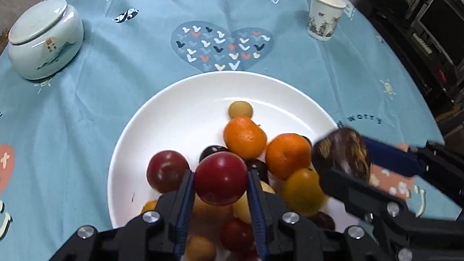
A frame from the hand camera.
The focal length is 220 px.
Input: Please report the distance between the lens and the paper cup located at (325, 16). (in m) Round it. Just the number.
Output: 0.34
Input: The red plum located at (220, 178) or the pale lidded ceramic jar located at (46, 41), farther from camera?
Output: pale lidded ceramic jar
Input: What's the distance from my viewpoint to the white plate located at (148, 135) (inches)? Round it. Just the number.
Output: 8
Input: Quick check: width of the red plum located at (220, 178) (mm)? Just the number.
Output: 28
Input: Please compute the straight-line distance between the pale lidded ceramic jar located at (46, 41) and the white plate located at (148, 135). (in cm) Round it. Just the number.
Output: 20
